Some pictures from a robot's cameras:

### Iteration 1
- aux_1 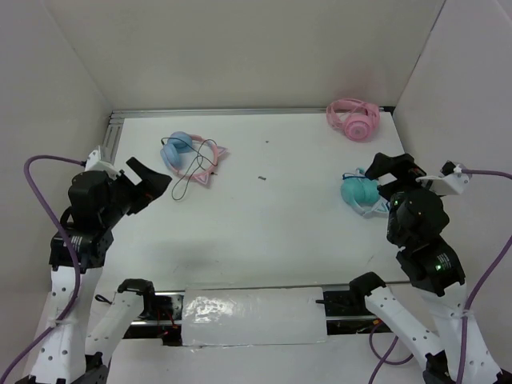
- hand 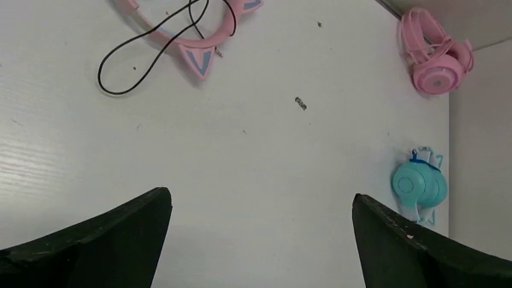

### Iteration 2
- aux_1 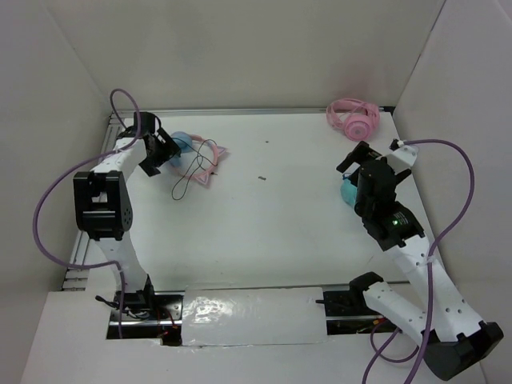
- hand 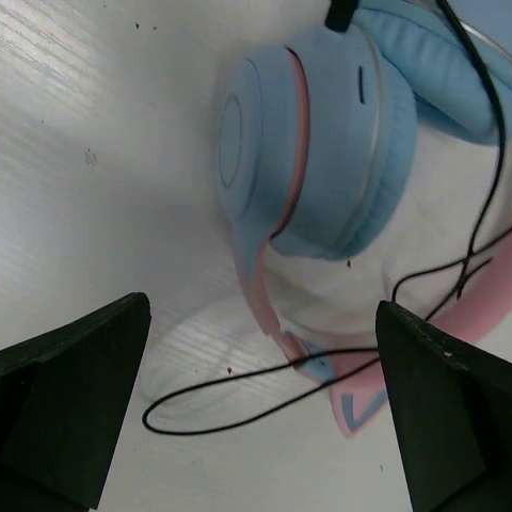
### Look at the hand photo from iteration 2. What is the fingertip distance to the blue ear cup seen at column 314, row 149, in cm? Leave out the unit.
5.7

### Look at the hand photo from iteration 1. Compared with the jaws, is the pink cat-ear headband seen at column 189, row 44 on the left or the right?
left

